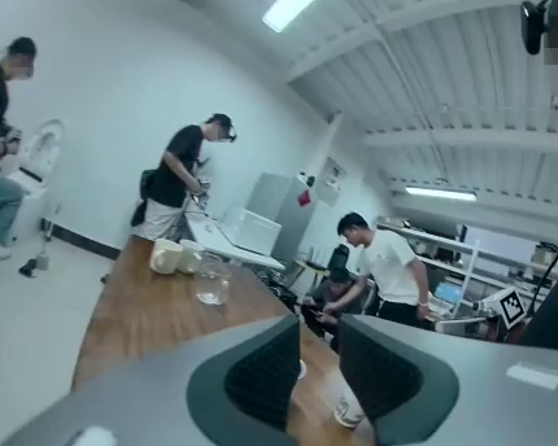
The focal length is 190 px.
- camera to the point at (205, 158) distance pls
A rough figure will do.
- It's about 197 cm away.
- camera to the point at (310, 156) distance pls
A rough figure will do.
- It's about 262 cm away.
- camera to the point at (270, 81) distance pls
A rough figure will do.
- It's about 210 cm away.
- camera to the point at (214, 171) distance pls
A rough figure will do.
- It's about 206 cm away.
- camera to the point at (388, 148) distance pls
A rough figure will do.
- It's about 277 cm away.
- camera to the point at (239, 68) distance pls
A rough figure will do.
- It's about 189 cm away.
